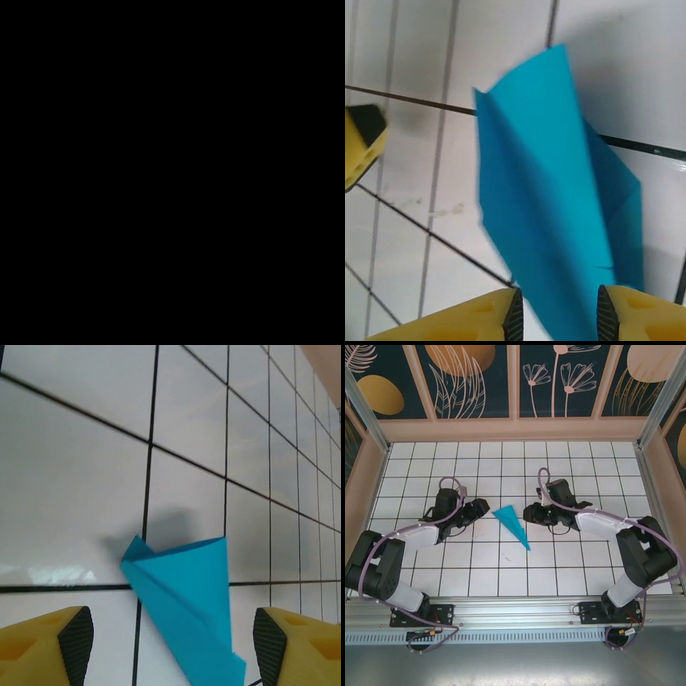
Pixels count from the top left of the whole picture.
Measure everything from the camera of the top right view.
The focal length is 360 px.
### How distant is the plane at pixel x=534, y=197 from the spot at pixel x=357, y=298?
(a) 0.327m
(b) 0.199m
a

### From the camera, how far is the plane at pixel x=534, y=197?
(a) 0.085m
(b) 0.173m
b

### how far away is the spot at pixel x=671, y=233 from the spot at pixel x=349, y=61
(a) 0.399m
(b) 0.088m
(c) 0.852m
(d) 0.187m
a

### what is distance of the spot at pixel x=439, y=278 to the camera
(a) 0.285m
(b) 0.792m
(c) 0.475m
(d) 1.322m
a

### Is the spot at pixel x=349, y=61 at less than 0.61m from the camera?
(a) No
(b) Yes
b

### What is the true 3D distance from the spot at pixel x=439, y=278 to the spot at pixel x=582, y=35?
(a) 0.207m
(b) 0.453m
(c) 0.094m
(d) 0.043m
a

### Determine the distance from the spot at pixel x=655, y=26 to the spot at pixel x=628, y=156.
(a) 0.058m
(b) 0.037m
a

